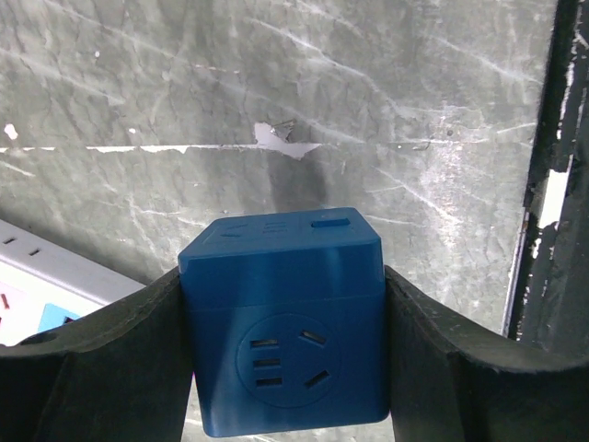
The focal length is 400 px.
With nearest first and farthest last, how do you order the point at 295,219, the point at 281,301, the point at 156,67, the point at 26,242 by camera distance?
1. the point at 281,301
2. the point at 295,219
3. the point at 156,67
4. the point at 26,242

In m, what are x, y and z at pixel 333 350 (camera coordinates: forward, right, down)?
(0.115, 0.011, 0.038)

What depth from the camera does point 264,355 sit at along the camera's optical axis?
11.5cm

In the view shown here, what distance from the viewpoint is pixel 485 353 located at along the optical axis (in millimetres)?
68

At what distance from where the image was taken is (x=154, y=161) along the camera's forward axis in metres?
0.201

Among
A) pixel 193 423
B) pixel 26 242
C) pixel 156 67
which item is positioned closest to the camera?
pixel 156 67

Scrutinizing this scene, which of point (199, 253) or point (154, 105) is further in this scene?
point (154, 105)

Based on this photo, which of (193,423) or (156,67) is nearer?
(156,67)

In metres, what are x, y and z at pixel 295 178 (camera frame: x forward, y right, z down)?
(0.199, 0.001, -0.021)

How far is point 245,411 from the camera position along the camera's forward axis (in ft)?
0.388

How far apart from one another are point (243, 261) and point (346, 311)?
33mm

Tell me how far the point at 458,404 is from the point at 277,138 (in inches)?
5.90

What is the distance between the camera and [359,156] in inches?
7.60

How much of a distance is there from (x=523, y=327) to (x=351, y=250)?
0.538 ft

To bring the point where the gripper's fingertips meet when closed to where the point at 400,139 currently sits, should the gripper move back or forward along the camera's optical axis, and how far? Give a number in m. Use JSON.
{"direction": "forward", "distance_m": 0.040}

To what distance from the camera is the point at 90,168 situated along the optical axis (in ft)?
0.669

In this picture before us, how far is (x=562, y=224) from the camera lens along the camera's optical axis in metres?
0.196

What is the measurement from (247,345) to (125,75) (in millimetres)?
143

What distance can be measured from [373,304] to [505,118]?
12.7 cm

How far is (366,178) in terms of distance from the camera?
0.196 meters

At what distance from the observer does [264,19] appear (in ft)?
0.579

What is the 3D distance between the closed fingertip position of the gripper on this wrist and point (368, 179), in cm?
7.1

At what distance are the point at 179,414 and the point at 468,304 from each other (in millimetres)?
165

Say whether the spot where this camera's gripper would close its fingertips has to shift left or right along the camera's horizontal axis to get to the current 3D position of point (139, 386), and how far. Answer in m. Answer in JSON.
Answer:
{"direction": "left", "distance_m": 0.034}

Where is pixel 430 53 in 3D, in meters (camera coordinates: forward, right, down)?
(0.176, 0.061, -0.075)

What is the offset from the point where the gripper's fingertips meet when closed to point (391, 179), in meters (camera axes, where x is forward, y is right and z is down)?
(0.046, 0.048, -0.039)

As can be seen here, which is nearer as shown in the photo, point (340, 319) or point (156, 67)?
point (340, 319)
